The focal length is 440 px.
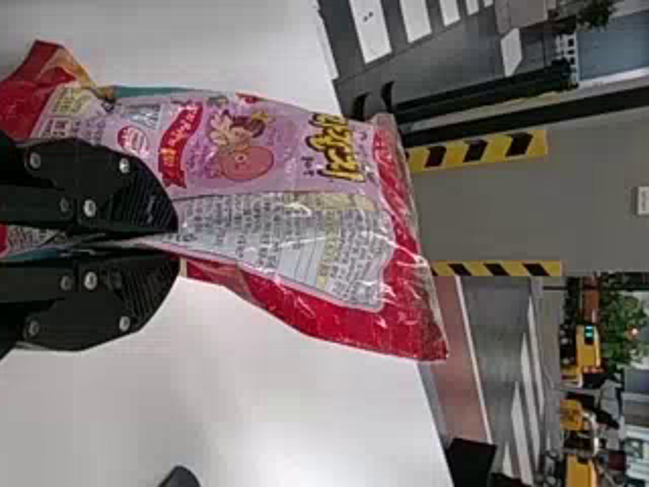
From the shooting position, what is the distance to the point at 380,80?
7.953 ft

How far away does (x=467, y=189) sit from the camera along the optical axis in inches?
85.92

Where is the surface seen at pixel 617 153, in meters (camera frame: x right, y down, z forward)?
(1.213, -0.375, 1.836)

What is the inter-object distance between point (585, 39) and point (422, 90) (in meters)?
12.38

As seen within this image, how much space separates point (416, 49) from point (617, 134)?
1.54 m

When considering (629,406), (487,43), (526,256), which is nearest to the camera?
(526,256)

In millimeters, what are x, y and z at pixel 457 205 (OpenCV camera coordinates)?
(670, -190, 2243)

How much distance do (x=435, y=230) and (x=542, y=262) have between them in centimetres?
53.9

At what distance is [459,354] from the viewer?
131.93 inches

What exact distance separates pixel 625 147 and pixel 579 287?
291.89 inches

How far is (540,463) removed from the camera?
713.4 centimetres

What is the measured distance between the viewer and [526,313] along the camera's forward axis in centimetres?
632.5

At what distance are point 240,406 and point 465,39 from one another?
4.43 m

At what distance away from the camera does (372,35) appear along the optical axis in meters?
2.35

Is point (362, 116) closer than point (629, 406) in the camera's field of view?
Yes

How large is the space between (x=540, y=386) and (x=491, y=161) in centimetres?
647.8

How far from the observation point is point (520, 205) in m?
2.10

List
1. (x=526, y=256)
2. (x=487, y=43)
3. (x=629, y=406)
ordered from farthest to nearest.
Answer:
(x=629, y=406), (x=487, y=43), (x=526, y=256)

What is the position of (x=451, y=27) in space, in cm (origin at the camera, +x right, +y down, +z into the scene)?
(105.8, -181.1, 368.3)

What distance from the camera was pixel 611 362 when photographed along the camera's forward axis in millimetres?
9058

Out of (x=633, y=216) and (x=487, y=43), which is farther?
(x=487, y=43)

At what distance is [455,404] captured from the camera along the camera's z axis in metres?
3.27

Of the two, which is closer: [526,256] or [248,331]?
[248,331]
